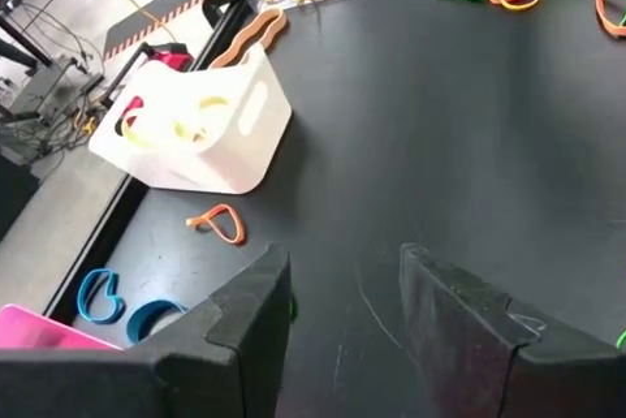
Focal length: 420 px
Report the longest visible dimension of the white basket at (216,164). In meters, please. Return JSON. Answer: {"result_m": 0.225}
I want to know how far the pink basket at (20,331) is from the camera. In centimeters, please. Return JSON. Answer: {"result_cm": 38.8}
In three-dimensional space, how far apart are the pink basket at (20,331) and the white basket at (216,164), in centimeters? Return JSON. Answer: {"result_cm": 24.1}
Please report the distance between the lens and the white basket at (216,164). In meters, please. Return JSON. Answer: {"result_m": 0.383}
